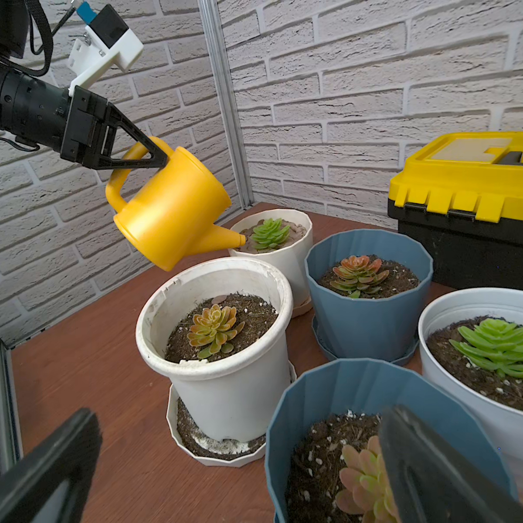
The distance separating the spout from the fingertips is 30.8 centimeters.
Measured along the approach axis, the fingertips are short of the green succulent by 36.1 centimeters.
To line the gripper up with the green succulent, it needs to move 3.8 centimeters right.
